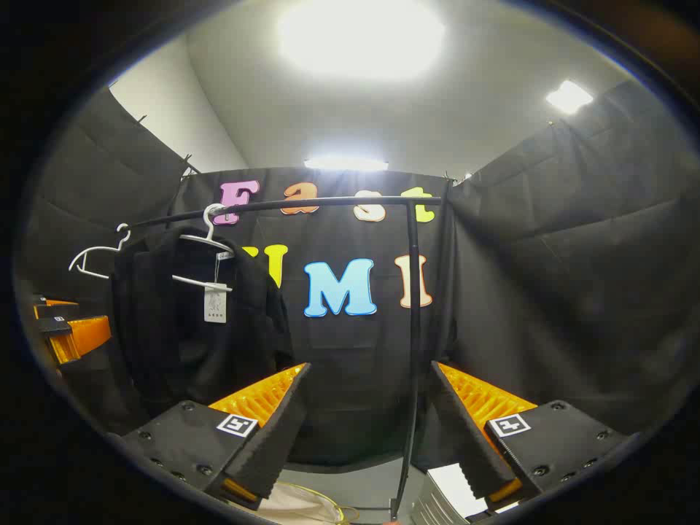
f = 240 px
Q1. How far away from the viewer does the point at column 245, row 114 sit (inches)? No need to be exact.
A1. That's 72in.

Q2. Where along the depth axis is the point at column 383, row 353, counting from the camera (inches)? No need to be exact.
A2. 38in from the camera.

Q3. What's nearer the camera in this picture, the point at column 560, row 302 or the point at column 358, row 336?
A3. The point at column 560, row 302 is closest.

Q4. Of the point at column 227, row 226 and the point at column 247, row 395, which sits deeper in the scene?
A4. The point at column 227, row 226 is deeper.

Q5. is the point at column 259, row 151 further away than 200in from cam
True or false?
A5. False.

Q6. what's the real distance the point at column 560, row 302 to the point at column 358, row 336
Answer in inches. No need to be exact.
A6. 33in or so.

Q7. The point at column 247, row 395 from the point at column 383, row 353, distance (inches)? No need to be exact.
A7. approx 39in

